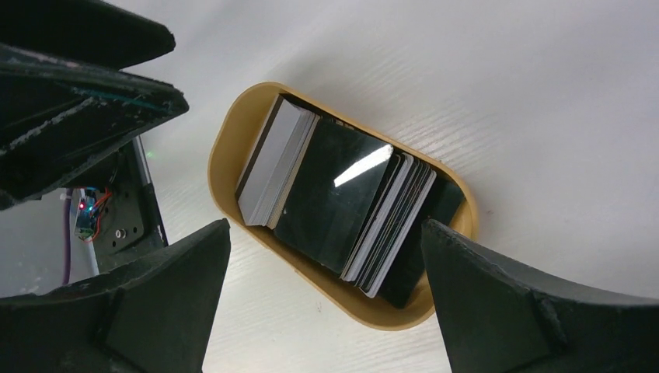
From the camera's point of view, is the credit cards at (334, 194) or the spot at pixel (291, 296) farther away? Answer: spot at pixel (291, 296)
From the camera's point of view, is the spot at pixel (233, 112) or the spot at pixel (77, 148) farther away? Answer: spot at pixel (233, 112)
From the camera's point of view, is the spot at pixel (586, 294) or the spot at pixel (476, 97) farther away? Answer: spot at pixel (476, 97)
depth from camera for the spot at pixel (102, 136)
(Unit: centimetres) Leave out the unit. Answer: 14.5
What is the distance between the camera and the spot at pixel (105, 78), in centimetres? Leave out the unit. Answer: 13.0
